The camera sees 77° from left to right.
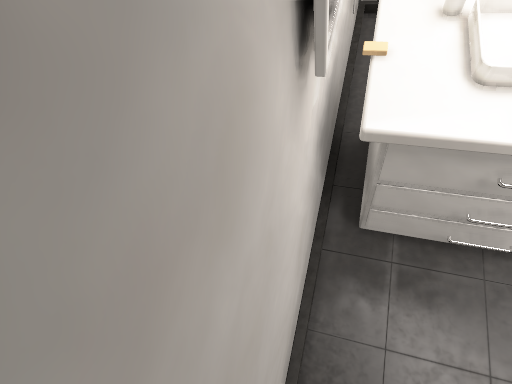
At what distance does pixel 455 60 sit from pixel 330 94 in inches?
21.47

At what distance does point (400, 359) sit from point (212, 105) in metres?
1.501

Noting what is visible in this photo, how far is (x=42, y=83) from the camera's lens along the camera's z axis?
0.494 feet

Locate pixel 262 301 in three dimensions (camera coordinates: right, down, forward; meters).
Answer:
(0.014, 0.237, 0.700)

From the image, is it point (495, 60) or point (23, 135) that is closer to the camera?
point (23, 135)

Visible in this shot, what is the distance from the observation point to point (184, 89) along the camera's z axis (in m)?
0.271

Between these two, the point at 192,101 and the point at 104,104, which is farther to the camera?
the point at 192,101

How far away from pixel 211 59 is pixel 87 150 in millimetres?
173

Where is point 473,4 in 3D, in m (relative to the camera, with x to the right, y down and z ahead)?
(0.774, -0.667, 1.151)

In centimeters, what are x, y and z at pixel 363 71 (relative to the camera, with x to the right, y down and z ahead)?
(76.4, -85.6, 230.0)

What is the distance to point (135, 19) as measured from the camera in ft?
0.667

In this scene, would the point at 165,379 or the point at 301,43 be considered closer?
the point at 165,379

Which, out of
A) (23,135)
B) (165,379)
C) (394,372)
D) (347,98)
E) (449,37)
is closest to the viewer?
(23,135)

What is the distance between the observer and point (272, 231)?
694 millimetres

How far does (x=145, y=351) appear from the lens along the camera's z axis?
27.1 cm

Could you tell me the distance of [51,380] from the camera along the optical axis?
181 mm

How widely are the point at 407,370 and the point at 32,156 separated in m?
1.630

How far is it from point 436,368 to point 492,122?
1049 mm

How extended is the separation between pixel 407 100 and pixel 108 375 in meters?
1.028

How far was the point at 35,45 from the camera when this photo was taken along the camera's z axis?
145 millimetres

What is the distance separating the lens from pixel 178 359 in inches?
13.22

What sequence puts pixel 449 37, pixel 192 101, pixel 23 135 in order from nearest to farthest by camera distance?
pixel 23 135 → pixel 192 101 → pixel 449 37

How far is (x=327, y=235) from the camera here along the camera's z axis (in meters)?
1.734
